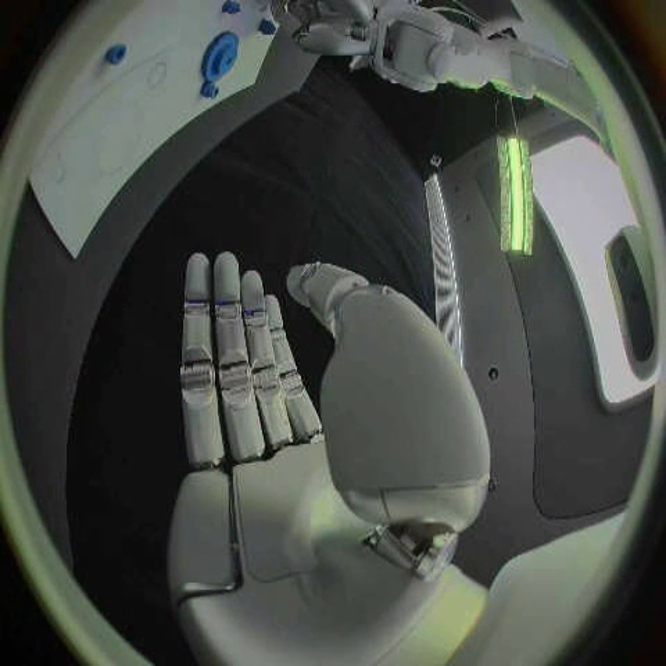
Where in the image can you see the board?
(111, 139)

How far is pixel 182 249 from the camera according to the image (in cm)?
23.8

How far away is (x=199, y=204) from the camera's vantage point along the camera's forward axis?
10.22 inches

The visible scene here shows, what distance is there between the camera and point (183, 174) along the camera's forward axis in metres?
0.242

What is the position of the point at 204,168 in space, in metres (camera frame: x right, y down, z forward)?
(-0.242, -0.260, 0.267)

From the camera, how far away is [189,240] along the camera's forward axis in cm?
24.6

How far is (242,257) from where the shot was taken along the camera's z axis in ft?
1.002

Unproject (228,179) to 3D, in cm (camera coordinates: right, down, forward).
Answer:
(-19.9, -24.6, 29.6)

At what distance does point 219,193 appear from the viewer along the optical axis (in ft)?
0.933

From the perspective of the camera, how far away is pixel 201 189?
0.263 meters

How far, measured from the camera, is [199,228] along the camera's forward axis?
25.8 centimetres
